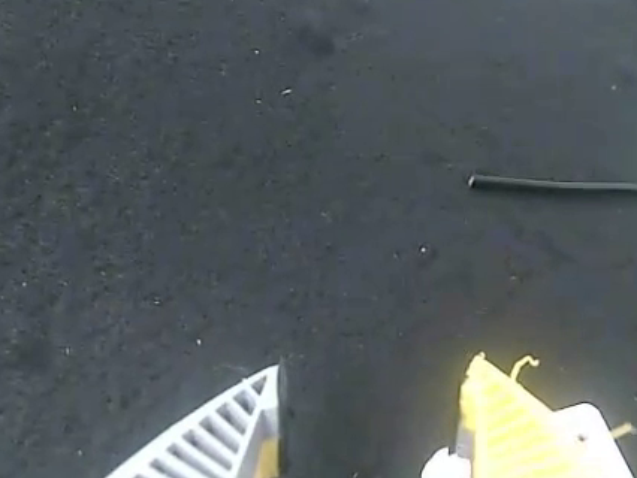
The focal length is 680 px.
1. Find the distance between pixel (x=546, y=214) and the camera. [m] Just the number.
0.241
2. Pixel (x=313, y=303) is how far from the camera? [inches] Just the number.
8.2
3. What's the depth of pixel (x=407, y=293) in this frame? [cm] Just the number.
21.5
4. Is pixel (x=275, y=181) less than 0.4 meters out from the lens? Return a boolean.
true
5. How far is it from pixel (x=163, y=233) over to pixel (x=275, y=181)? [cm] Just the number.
4.3
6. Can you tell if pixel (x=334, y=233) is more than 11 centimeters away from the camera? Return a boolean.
true
